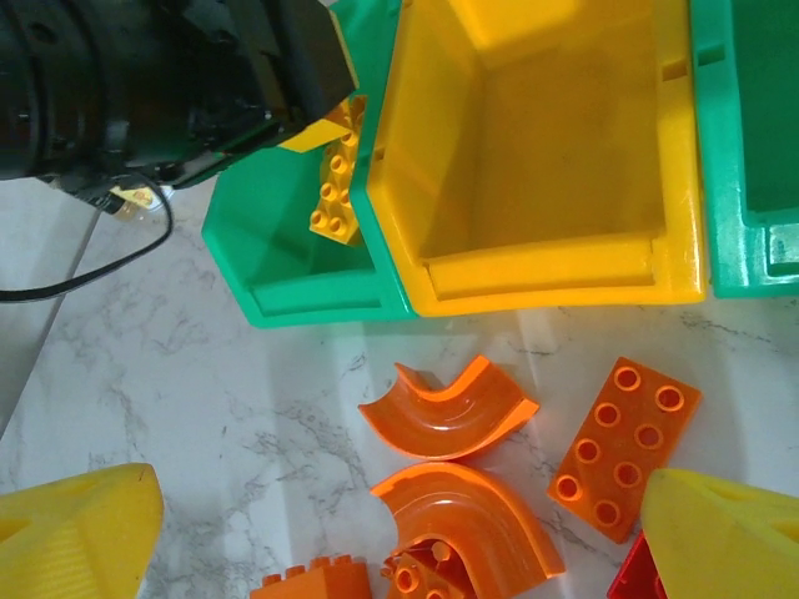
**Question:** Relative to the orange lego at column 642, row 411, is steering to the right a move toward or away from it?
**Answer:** toward

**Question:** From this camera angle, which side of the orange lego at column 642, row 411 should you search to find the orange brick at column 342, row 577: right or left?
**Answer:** left

